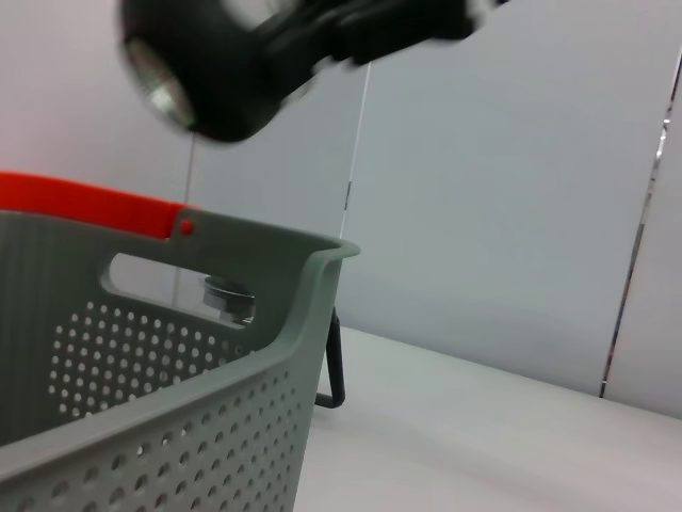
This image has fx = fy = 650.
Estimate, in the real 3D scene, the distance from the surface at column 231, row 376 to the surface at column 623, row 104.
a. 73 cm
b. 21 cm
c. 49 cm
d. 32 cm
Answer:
a
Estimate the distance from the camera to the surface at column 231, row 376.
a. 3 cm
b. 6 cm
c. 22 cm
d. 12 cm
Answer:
c
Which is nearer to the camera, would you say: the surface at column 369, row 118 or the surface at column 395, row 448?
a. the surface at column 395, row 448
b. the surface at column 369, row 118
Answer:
a
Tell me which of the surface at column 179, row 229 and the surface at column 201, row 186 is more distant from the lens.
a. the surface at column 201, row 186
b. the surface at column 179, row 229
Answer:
a
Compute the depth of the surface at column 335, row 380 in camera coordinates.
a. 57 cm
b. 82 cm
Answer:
a
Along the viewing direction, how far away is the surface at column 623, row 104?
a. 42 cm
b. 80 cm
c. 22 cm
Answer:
b
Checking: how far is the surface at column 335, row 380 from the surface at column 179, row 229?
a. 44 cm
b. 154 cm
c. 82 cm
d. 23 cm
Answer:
d
